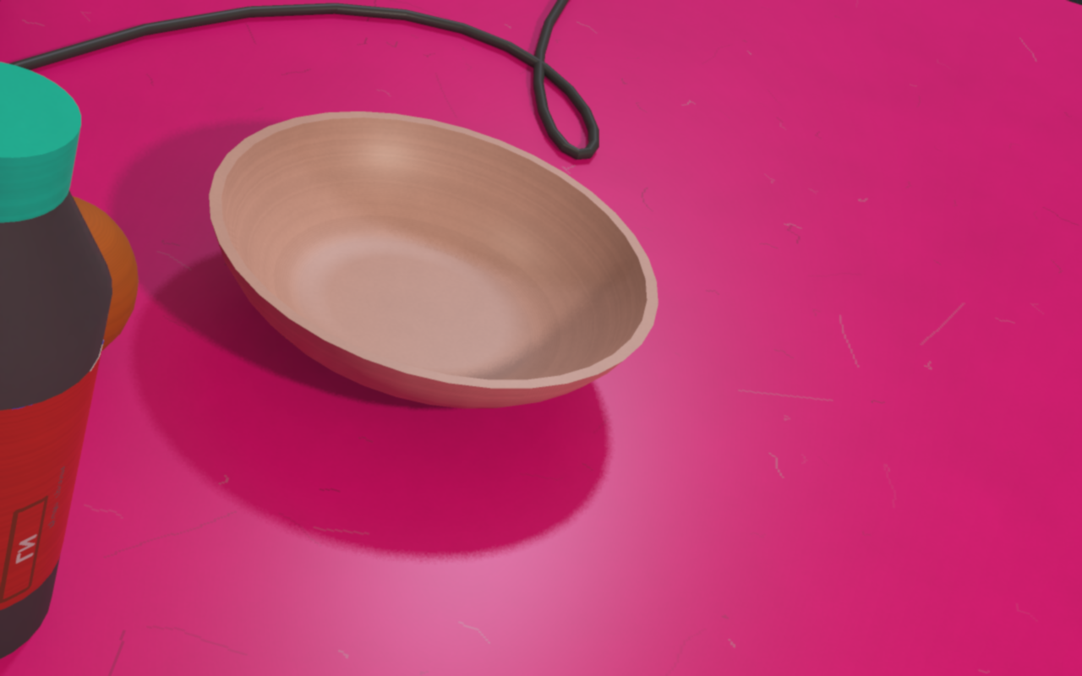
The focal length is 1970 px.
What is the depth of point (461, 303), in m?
0.516
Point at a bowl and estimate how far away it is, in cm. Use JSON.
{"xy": [430, 258], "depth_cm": 52.8}
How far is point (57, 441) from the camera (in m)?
0.356
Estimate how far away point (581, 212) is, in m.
0.532
